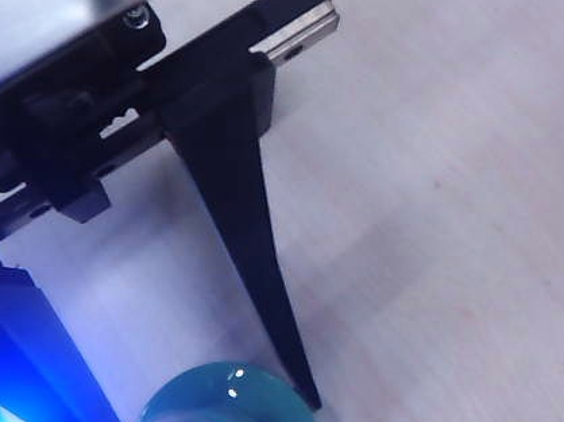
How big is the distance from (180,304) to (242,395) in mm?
82

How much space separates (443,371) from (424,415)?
0.050ft

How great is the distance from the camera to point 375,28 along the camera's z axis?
0.231m

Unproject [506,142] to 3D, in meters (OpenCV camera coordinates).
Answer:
(0.074, -0.023, 0.211)

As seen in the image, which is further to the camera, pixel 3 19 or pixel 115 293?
pixel 115 293

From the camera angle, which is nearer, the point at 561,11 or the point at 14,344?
the point at 14,344

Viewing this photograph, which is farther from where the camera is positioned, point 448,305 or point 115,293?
point 115,293

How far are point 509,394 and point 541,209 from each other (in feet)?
0.193

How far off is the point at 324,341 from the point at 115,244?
8.7cm

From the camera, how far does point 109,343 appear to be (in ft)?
0.729

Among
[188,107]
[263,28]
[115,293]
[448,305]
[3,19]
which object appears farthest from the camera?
[115,293]

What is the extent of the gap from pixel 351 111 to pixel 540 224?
73mm

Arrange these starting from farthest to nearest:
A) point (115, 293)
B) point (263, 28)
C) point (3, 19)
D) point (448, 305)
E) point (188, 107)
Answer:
1. point (115, 293)
2. point (448, 305)
3. point (263, 28)
4. point (188, 107)
5. point (3, 19)

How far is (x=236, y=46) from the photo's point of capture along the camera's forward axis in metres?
0.158

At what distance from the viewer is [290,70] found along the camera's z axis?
23.5cm

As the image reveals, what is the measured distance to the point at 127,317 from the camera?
223 millimetres

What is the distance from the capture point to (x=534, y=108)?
21.2cm

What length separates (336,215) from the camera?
8.57 inches

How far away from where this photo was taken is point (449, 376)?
7.82 inches

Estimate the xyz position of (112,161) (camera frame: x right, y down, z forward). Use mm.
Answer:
(-45, -13, 160)

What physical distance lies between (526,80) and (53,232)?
0.598 feet

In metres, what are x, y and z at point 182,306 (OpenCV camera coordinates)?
(-0.036, 0.035, 0.220)

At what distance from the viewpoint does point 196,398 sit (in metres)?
0.143
